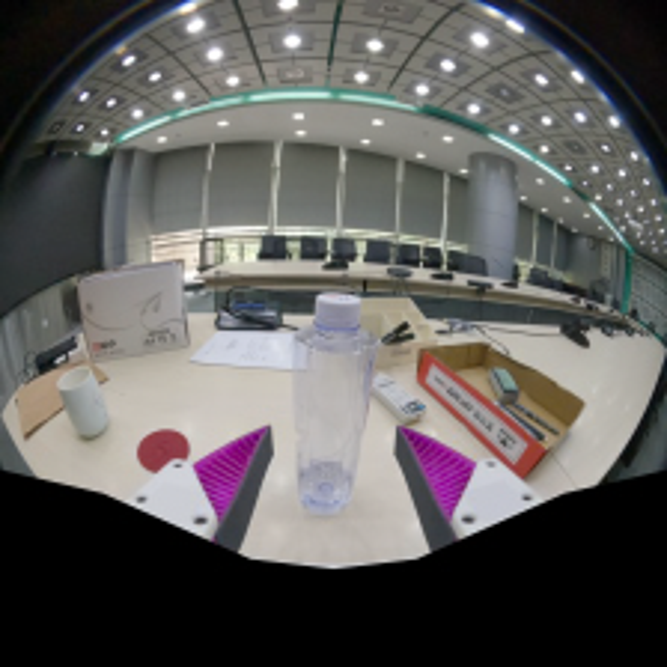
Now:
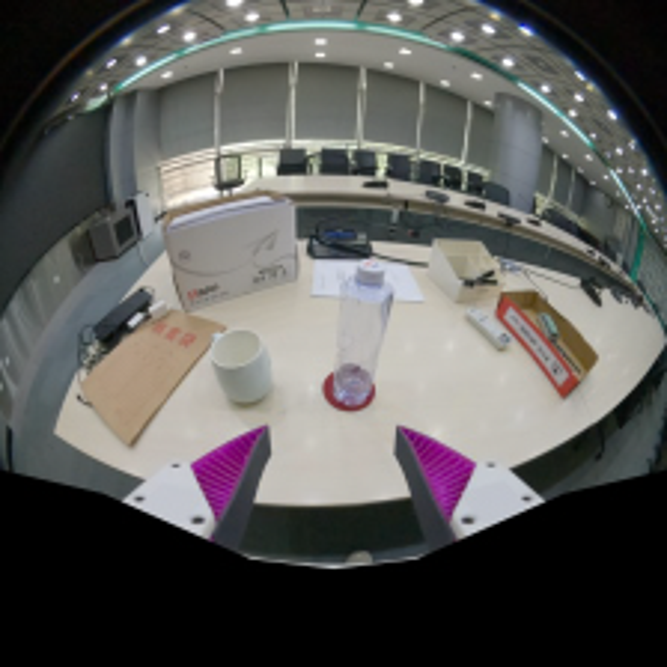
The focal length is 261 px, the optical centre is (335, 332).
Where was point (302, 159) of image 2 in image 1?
[282, 247]
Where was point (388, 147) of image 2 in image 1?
[368, 233]
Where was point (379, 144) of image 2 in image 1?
[359, 230]
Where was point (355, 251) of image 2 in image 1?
[263, 323]
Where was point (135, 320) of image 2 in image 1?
[60, 359]
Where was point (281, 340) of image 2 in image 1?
[137, 396]
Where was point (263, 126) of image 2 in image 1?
[247, 211]
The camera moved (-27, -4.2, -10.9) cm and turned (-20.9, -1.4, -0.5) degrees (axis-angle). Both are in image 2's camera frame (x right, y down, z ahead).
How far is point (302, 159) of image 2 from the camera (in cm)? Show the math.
Same point in image 1: (282, 247)
Lens distortion: too large to triangulate
Depth by eye ≈ 377.8 cm
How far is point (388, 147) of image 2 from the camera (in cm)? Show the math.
Same point in image 1: (368, 233)
Lens distortion: too large to triangulate
Depth by eye ≈ 433.9 cm
